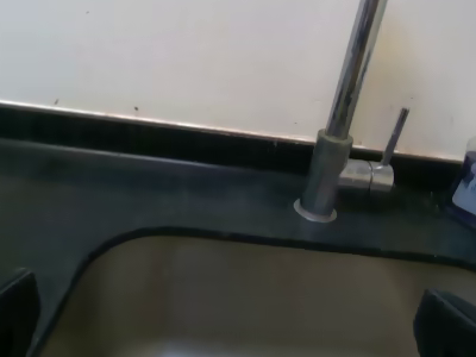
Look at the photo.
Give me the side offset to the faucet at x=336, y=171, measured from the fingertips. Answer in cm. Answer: right 11.0 cm
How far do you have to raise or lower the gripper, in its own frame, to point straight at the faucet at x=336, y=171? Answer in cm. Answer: down 12.9 cm
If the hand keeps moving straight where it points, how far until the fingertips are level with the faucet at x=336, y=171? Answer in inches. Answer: 11.3 in
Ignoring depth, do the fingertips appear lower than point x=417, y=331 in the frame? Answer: no
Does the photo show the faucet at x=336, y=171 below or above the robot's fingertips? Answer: above
